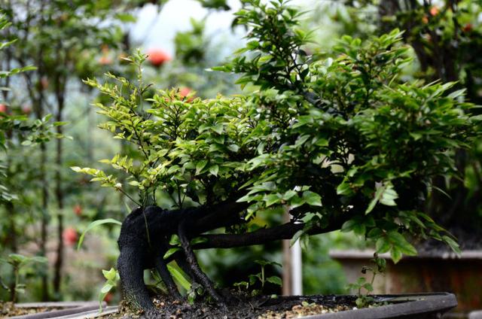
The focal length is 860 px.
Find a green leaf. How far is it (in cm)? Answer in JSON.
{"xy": [94, 226], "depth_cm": 106.5}
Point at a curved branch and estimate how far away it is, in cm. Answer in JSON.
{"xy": [262, 235], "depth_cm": 102.7}
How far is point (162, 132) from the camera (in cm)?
106.7
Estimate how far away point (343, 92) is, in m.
0.946
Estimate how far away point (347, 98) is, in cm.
95.1
